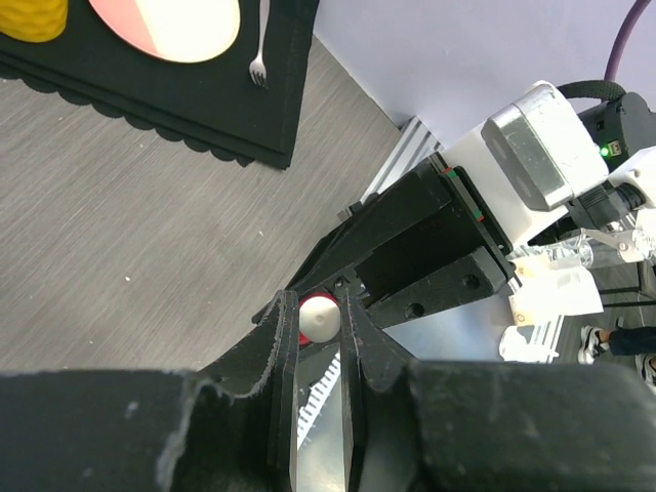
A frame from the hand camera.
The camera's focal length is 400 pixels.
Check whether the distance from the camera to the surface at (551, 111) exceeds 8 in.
No.
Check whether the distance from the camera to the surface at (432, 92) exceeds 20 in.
Yes.
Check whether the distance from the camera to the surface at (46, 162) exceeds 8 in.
Yes.
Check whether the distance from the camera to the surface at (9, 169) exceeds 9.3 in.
Yes.
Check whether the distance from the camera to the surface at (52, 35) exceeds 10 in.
Yes.
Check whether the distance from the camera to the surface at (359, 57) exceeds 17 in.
Yes.
